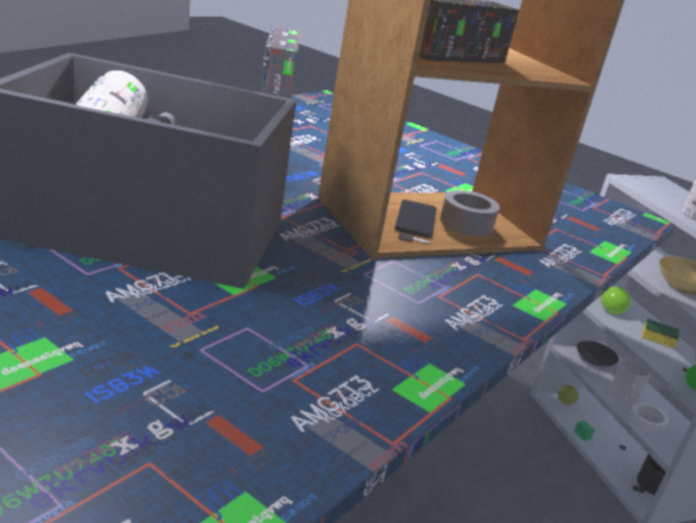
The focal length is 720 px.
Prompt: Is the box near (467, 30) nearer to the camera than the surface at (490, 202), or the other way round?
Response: box near (467, 30)

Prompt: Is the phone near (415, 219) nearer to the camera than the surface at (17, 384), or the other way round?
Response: surface at (17, 384)

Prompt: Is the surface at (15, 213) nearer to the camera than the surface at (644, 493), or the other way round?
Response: surface at (15, 213)

